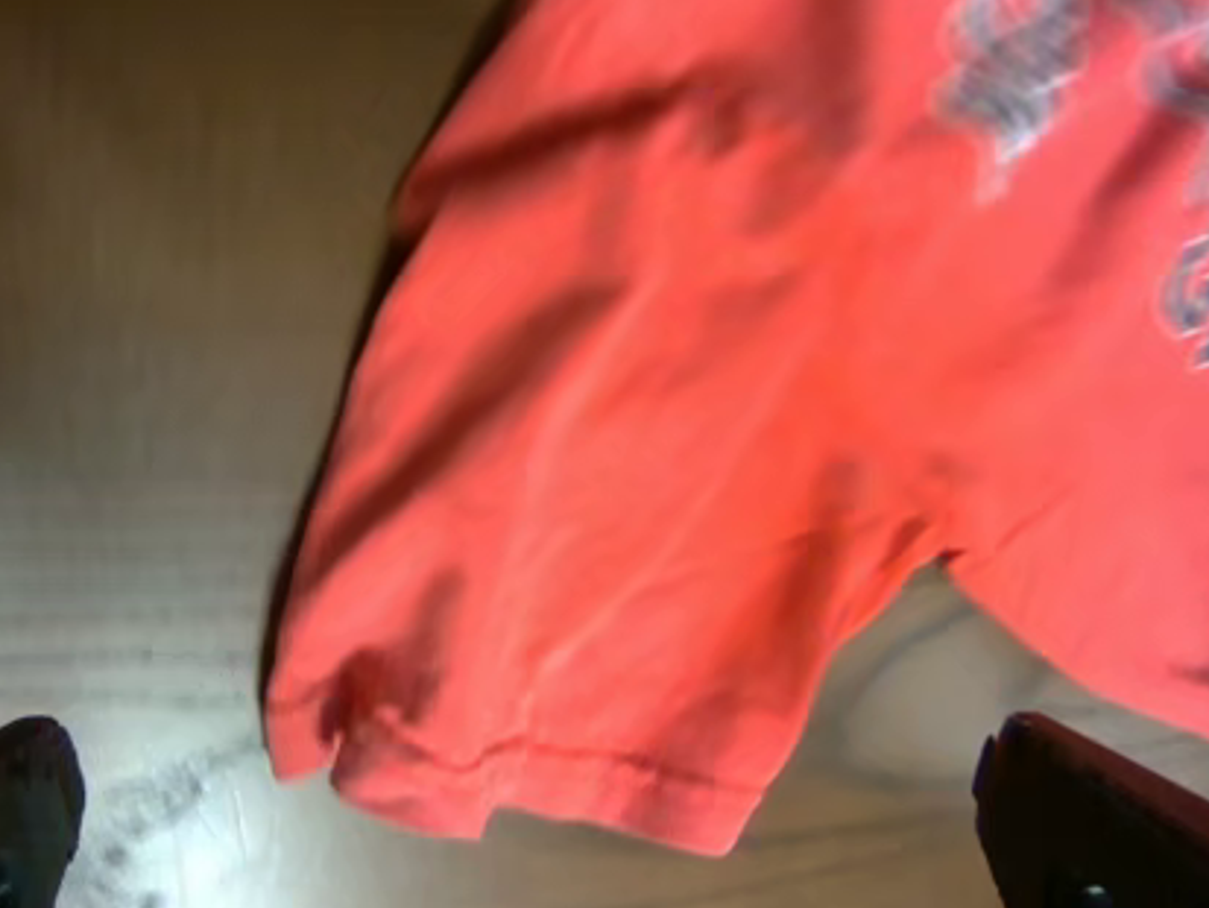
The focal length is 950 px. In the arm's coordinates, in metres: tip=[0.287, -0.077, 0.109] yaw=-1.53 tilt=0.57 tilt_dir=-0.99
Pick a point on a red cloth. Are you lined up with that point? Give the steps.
Red cloth: at (932, 206)
Spot straight below the gripper: (251, 498)
Gap right in the image ≈ 0.197 m
Gap up in the image ≈ 0.066 m
Image right, in the arm's axes = (cos(yaw), sin(yaw)) = (cos(-1.53), sin(-1.53)) = (0.041, -0.999)
Image up, in the arm's axes = (-sin(yaw), cos(yaw)) = (0.999, 0.041)
Move = gap right × image right + gap up × image up = 0.197 × (0.041, -0.999) + 0.066 × (0.999, 0.041) = (0.074, -0.194) m
Goal = tip + move = (0.287, -0.077) + (0.074, -0.194) = (0.361, -0.271) m
Distance to move = √(0.074² + (-0.194)²) = 0.208 m
Lined up (within 0.02 m)? 0.208 ≥ 0.02, so no
